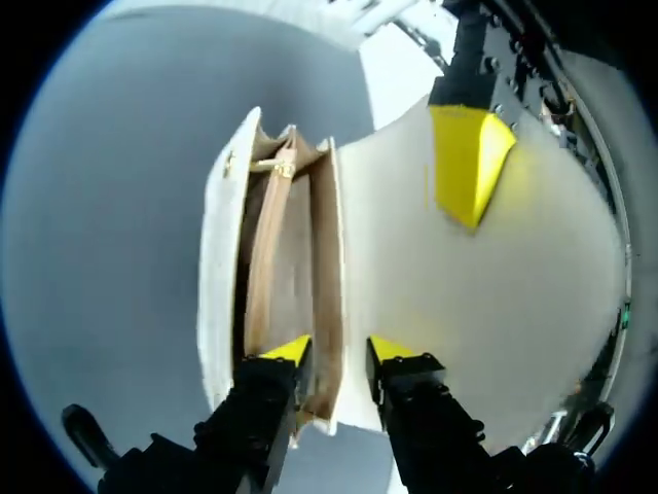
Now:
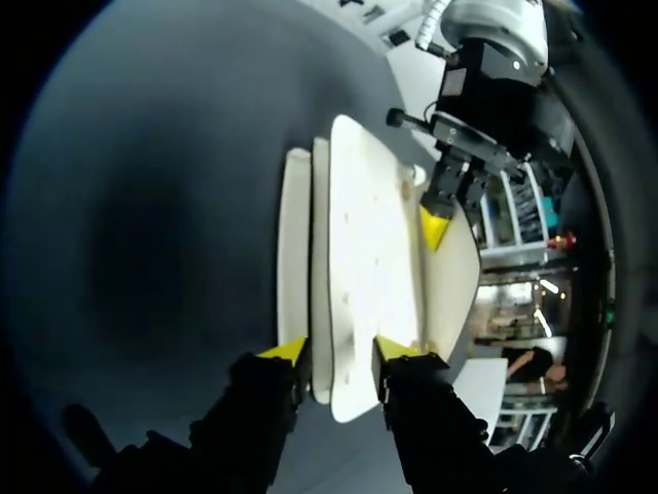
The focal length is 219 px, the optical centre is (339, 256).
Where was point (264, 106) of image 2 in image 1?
[184, 143]
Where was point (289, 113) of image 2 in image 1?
[206, 143]
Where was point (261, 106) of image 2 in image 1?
[182, 144]
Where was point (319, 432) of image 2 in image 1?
hidden
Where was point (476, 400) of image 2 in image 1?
hidden
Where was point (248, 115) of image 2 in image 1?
[170, 156]
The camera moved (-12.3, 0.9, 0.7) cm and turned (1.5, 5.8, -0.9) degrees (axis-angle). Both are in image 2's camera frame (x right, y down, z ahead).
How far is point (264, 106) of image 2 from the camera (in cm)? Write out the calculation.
In image 1: (184, 143)
Lens distortion: too large to triangulate
Estimated depth ≈ 15.5 cm
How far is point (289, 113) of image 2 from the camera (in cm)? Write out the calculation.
In image 1: (206, 143)
Lens distortion: too large to triangulate
Estimated depth ≈ 17.5 cm
